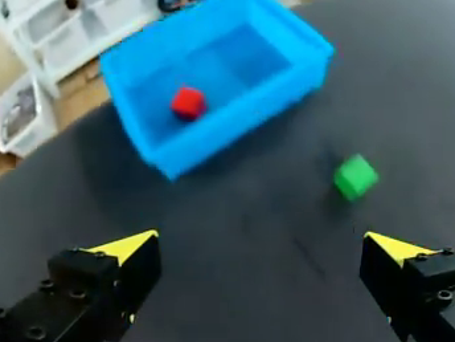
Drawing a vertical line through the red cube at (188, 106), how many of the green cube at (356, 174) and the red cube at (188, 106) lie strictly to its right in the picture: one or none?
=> one
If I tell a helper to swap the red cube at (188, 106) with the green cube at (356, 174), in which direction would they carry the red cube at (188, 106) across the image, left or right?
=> right
